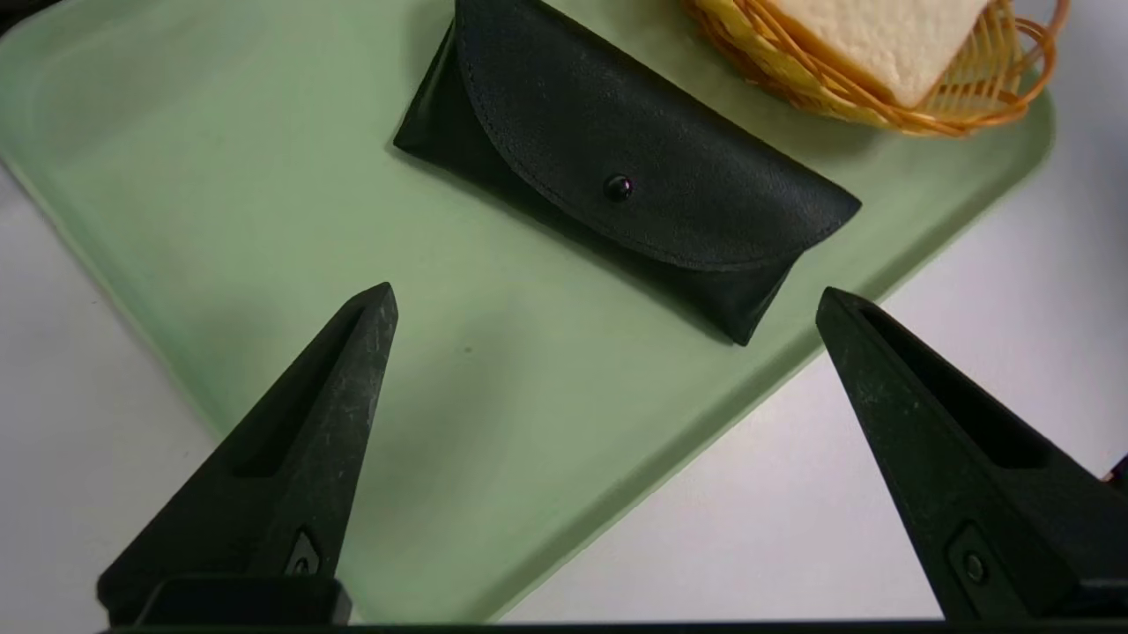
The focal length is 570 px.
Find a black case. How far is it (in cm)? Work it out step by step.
Position in the image: (546, 117)
Edge pixels: (436, 55), (794, 261)
Span in the image = √((794 − 436)² + (261 − 55)²) = 413 px
Real span ≈ 15.5 cm
Depth = focal length × real span ÷ span in the image = 570 × 15.5 ÷ 413 = 21.4 cm
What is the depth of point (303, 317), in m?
0.217
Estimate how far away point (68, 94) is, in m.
0.207
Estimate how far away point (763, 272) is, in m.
0.222
